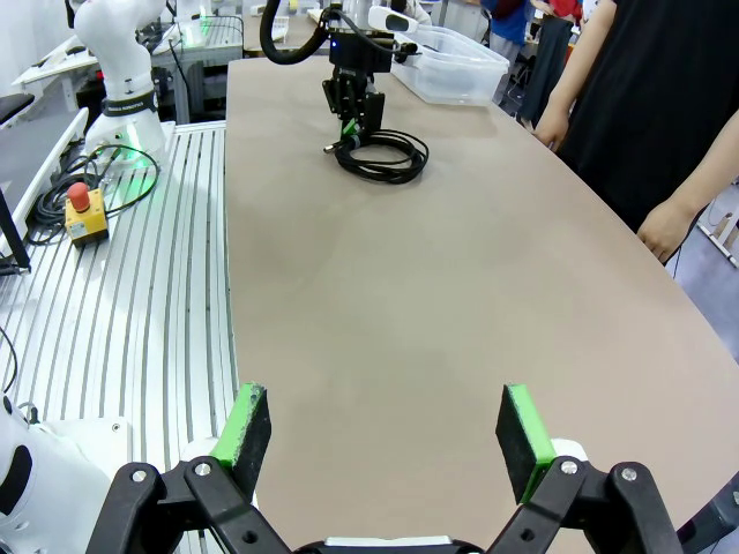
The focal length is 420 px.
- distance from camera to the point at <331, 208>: 51 centimetres.
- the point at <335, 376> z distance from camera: 35 centimetres.
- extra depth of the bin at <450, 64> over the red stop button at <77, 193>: 18 centimetres.
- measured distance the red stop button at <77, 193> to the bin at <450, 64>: 73 centimetres.
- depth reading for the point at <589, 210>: 60 centimetres.
